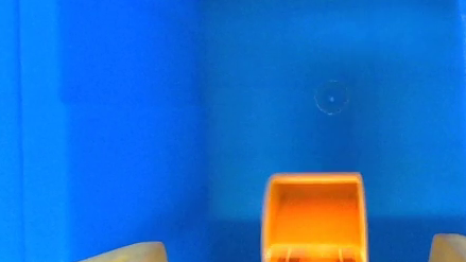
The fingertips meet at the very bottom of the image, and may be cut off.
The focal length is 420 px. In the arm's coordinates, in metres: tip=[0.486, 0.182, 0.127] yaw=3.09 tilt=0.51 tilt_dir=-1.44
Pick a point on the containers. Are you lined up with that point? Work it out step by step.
Containers: pixel (86, 53)
Spot straight below the gripper: (320, 186)
Error right in the image ≈ -0.055 m
Error up in the image ≈ 0.050 m
Image right, in the arm's axes = (cos(yaw), sin(yaw)) = (cos(3.09), sin(3.09)) = (-0.999, 0.052)
Image up, in the arm's axes = (-sin(yaw), cos(yaw)) = (-0.052, -0.999)
Move = error right × image right + error up × image up = -0.055 × (-0.999, 0.052) + 0.050 × (-0.052, -0.999) = (0.052, -0.053) m
New position = tip + move = (0.486, 0.182) + (0.052, -0.053) = (0.538, 0.129) m
Length of the move = √(0.052² + (-0.053)²) = 0.074 m
Lined up (within 0.02 m)? 0.074 ≥ 0.02, so no
